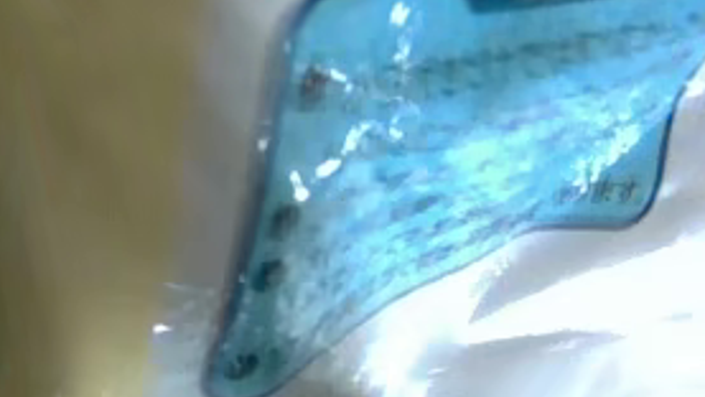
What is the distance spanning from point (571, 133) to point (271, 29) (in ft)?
0.13

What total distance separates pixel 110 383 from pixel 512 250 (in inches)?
1.95

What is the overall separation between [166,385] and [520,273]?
1.84 inches

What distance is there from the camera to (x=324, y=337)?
0.09m

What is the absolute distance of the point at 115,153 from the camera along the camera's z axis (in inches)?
2.74

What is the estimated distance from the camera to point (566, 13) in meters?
0.09

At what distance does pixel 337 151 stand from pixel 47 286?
30 millimetres

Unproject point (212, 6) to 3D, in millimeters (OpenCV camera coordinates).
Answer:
(-11, -16, 66)

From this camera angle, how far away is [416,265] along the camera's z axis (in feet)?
0.30

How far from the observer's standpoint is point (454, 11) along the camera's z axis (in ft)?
0.25

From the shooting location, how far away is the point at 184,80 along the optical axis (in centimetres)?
6.8

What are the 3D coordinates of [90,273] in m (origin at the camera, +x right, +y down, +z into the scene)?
(-0.024, 0.007, 0.073)

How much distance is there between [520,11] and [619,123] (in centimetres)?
2.4

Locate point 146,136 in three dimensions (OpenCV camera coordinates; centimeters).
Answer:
(-1.8, -0.5, 7.0)

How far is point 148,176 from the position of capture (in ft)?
0.23

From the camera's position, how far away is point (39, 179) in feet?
0.23

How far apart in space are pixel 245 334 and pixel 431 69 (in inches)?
1.23

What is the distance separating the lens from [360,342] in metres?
0.09
